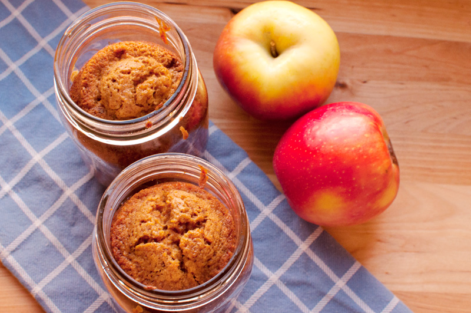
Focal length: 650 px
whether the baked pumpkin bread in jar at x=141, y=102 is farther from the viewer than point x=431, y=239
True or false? false
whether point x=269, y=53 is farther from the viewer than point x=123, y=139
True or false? true
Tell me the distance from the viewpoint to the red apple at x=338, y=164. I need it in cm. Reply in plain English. The red apple at x=338, y=164 has a depth from the camera of 40.3 cm.
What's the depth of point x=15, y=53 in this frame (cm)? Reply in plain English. The depth at point x=15, y=53 is 45.2 cm.
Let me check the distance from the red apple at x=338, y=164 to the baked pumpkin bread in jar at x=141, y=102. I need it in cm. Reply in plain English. The actual distance between the red apple at x=338, y=164 and the baked pumpkin bread in jar at x=141, y=102 is close to 13.0 cm.
